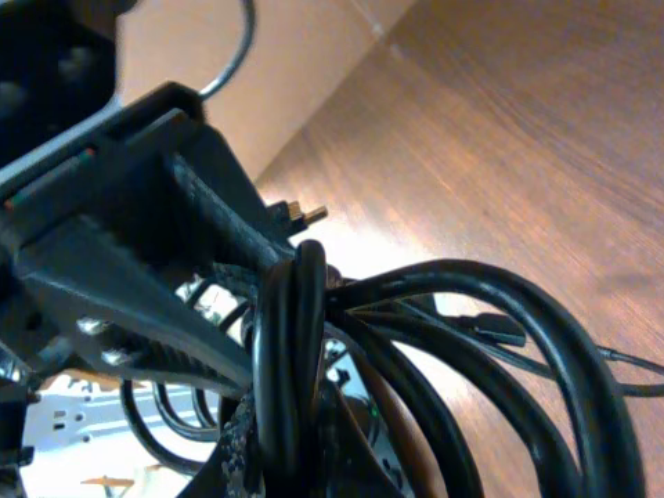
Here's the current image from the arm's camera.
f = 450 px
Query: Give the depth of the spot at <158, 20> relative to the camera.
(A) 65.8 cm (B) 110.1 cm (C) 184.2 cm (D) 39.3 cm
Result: (A)
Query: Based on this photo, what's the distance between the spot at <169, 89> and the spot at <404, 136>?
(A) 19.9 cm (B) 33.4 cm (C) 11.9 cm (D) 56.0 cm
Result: (D)
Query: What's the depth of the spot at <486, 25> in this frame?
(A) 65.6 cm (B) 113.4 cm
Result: (A)
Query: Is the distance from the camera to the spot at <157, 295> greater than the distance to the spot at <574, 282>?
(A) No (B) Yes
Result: (A)
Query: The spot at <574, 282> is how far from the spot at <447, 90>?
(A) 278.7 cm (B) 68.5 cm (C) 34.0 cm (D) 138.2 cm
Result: (C)
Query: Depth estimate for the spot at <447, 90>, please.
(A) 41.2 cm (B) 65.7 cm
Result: (B)
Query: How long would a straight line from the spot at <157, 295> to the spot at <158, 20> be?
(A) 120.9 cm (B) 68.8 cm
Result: (B)
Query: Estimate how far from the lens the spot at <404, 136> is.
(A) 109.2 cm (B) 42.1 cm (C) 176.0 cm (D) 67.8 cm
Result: (D)
